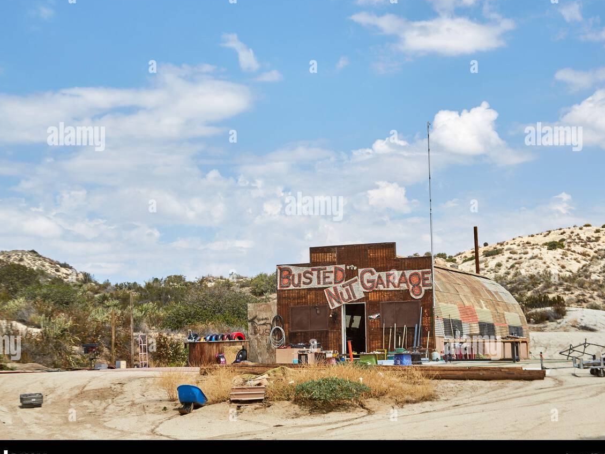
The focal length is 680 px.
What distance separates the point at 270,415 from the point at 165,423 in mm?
3087

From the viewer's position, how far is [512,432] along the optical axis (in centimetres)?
1560

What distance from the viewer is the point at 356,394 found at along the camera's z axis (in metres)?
21.0

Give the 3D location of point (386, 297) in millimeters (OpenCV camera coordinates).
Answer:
(4368, 3670, 35595)

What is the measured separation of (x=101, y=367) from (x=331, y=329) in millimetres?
12110

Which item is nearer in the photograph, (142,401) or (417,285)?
(142,401)

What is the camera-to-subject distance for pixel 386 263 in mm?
35887

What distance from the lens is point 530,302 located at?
204 ft

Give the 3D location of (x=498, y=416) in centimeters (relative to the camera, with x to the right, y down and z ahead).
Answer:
(518, 501, 1796)

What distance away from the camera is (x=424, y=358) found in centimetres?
3324

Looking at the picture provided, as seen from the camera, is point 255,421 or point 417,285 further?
point 417,285

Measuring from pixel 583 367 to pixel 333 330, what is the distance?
1353cm

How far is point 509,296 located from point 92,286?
47936 millimetres

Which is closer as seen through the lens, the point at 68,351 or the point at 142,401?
the point at 142,401

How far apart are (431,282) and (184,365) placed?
47.2 feet

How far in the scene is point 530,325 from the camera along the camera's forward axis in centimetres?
5688

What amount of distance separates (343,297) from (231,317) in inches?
842

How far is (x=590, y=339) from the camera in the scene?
46.5 m

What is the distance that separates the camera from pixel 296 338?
36878mm

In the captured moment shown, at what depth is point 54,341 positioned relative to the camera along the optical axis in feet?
127

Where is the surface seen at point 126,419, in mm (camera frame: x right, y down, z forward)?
(-5437, 5953, 21133)
